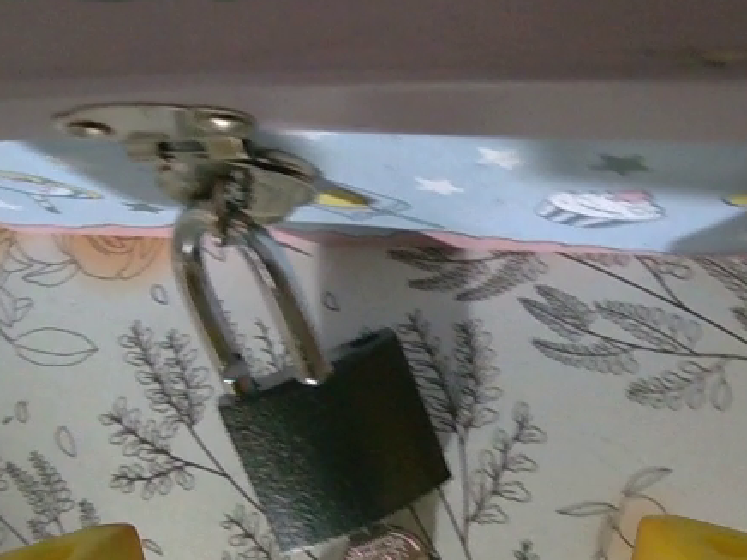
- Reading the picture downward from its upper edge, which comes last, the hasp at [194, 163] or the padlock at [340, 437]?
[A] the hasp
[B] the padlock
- B
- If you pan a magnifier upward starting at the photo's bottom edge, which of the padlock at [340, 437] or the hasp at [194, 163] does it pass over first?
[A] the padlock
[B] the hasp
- A
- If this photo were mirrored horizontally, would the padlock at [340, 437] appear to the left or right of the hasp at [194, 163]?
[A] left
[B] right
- A
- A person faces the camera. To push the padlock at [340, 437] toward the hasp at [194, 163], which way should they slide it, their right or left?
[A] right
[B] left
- A
